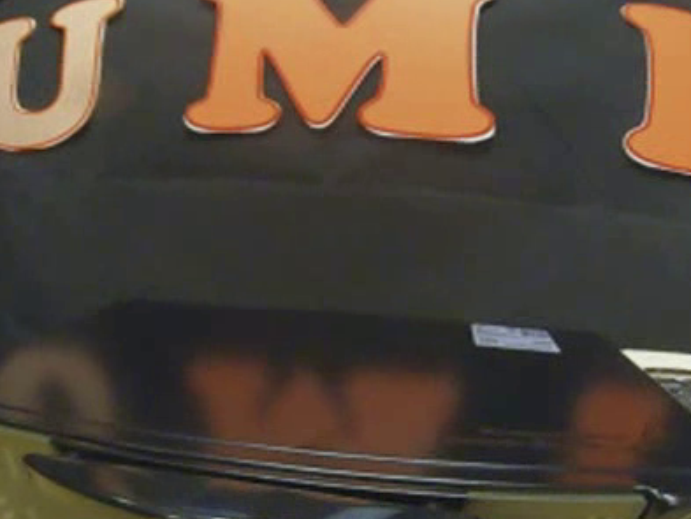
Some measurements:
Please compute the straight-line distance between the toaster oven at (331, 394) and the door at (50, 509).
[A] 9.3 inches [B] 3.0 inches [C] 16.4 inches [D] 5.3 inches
[D] 5.3 inches
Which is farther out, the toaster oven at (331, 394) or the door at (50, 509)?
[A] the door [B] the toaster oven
[B] the toaster oven
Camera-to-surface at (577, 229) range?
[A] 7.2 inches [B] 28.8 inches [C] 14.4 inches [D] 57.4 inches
[B] 28.8 inches
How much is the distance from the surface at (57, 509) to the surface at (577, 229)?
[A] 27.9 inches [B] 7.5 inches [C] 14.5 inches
[A] 27.9 inches
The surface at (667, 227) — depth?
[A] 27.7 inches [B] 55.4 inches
[A] 27.7 inches
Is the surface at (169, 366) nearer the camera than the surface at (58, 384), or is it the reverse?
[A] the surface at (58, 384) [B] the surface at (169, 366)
[A] the surface at (58, 384)
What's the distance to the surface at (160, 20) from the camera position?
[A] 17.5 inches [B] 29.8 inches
[B] 29.8 inches
